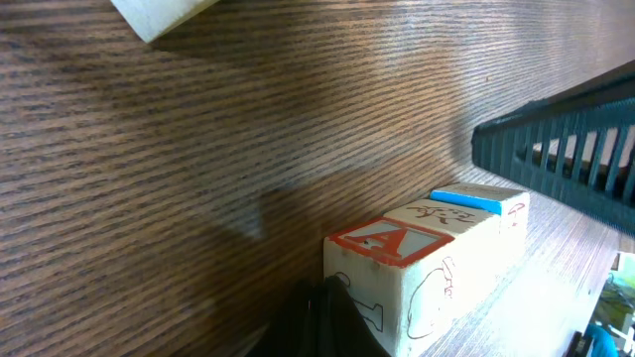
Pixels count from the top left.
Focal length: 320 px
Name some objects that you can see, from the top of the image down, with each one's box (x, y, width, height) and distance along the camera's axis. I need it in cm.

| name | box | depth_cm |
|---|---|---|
| dark slatted plastic basket | [472, 61, 163, 174] | 11.4 |
| white block | [431, 183, 99, 91] | 12.3 |
| wooden alphabet block | [385, 199, 115, 117] | 10.4 |
| white block | [324, 217, 151, 140] | 8.1 |

